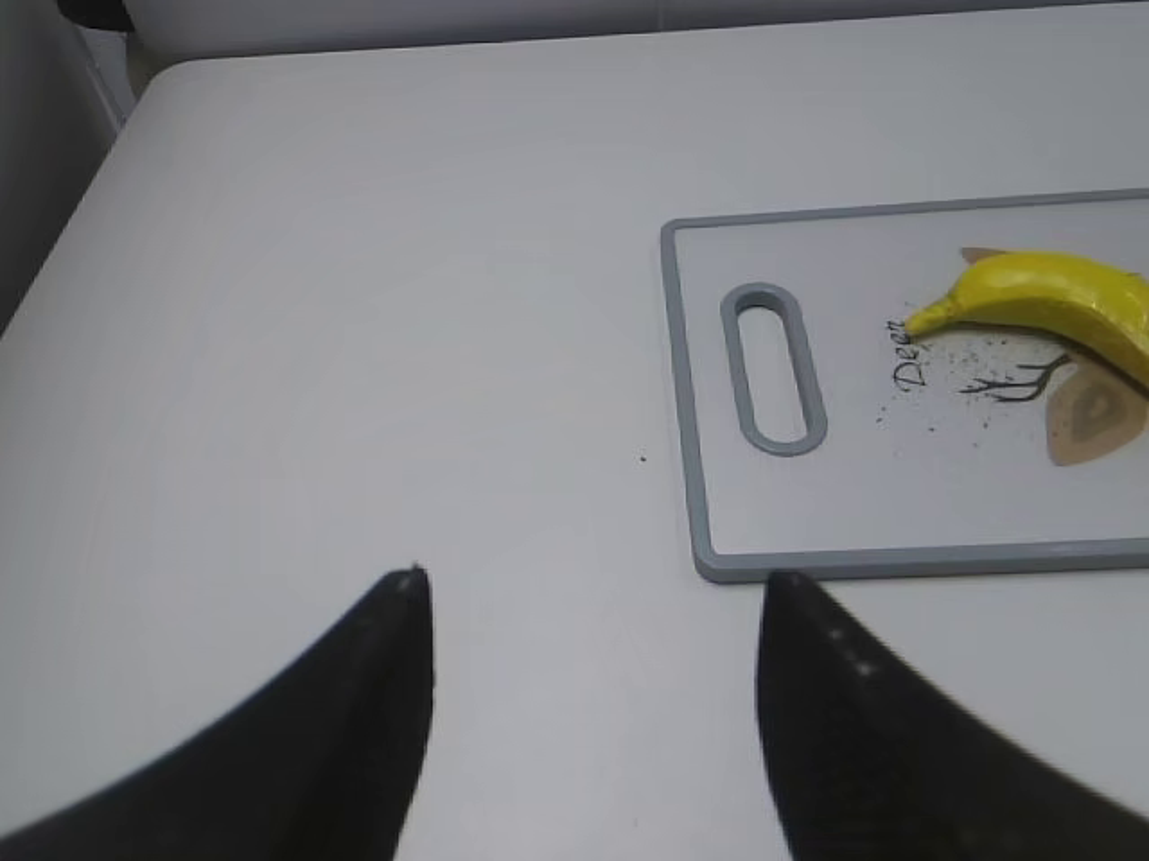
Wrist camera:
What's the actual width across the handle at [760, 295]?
around 1.6 in
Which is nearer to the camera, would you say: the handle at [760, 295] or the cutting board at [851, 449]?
the cutting board
